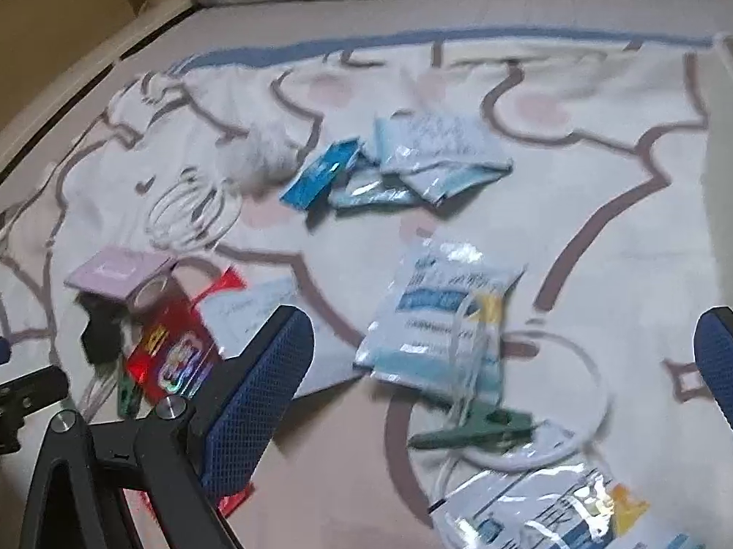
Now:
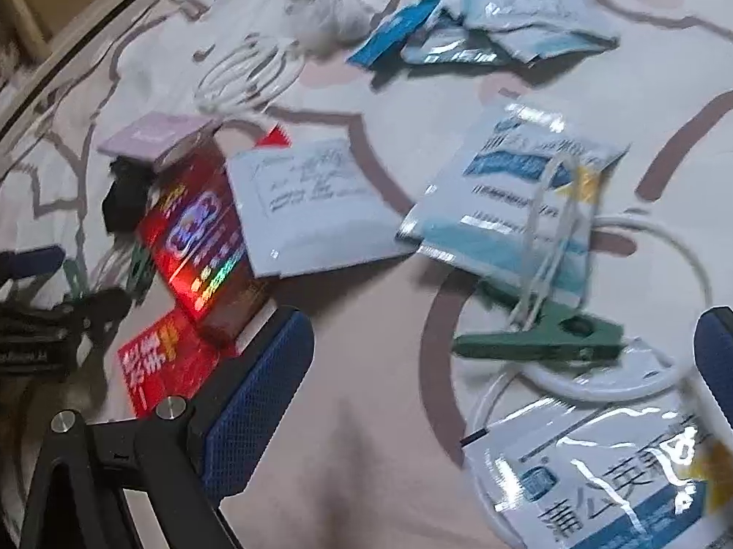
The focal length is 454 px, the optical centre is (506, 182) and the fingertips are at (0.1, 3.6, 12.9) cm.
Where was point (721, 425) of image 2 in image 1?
[621, 471]
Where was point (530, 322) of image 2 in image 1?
[463, 419]
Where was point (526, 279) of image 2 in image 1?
[456, 388]
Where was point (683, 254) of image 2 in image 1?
[575, 350]
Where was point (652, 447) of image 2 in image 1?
[567, 495]
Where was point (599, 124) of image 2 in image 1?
[500, 251]
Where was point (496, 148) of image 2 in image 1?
[419, 286]
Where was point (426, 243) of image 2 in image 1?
[376, 369]
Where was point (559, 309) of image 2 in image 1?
[483, 406]
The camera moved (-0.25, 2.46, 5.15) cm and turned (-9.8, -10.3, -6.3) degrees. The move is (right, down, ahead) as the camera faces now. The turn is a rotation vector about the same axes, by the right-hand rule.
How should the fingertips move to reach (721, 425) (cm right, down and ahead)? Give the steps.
In image 1: (621, 471)
Lens distortion: too large to triangulate
Estimated depth ≈ 11.3 cm
Right of the camera ≈ 6.6 cm
Down from the camera ≈ 7.4 cm
From the fingertips = (right, down, depth) - fingertips = (6.6, 7.4, 11.3) - (0.1, 3.6, 12.9) = (6.5, 3.8, -1.6) cm
Is that point where the fingertips would close? no
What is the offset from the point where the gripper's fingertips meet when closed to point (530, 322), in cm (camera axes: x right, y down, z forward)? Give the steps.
In image 1: (463, 419)
Lens distortion: too large to triangulate
Estimated depth ≈ 13.6 cm
Right of the camera = (x - centre x) · depth / focal length = (530 - 506) · 13.6 / 454 = 0.7 cm
Down from the camera = (y - centre y) · depth / focal length = (322 - 182) · 13.6 / 454 = 4.2 cm
From the fingertips = (right, down, depth) - fingertips = (0.7, 4.2, 13.6) - (0.1, 3.6, 12.9) = (0.6, 0.6, 0.7) cm
Is that point where the fingertips would close? yes
